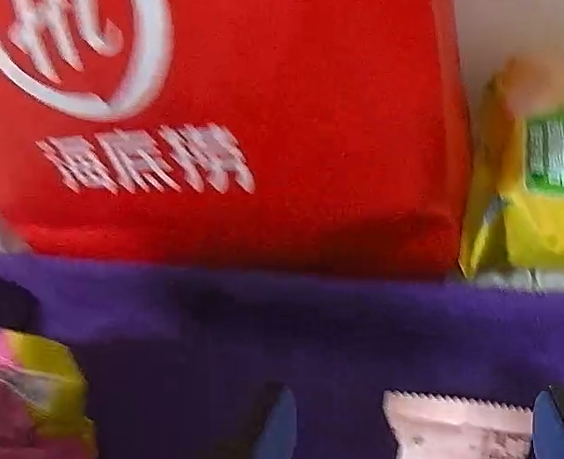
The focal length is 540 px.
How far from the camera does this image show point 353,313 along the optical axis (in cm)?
19.3

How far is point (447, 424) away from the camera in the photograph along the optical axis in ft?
0.541

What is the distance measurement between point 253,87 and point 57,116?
83 mm

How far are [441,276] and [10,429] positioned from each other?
0.577ft

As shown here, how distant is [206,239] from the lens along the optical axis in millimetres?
216

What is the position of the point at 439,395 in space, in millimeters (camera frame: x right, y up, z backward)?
(54, -59, -179)

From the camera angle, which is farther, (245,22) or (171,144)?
(171,144)

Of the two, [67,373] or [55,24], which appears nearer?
[55,24]

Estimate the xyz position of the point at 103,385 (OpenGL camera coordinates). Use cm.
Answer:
(-8.7, -7.0, -24.0)

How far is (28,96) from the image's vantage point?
0.181m

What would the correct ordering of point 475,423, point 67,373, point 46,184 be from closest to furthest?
point 475,423, point 67,373, point 46,184

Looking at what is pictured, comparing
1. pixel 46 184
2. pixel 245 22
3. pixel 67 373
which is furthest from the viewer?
pixel 46 184

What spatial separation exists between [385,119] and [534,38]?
153 millimetres

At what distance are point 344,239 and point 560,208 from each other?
0.081 meters

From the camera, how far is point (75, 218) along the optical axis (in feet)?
0.785

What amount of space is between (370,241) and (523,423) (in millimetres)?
83

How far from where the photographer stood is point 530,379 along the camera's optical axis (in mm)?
167

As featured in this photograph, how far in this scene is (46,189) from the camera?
227 mm

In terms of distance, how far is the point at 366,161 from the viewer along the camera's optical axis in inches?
6.39

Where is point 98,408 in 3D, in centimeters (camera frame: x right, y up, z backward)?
(-8.8, -8.0, -23.3)

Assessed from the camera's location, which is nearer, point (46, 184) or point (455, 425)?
point (455, 425)

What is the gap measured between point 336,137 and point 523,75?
121 millimetres

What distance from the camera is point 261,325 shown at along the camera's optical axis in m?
0.218
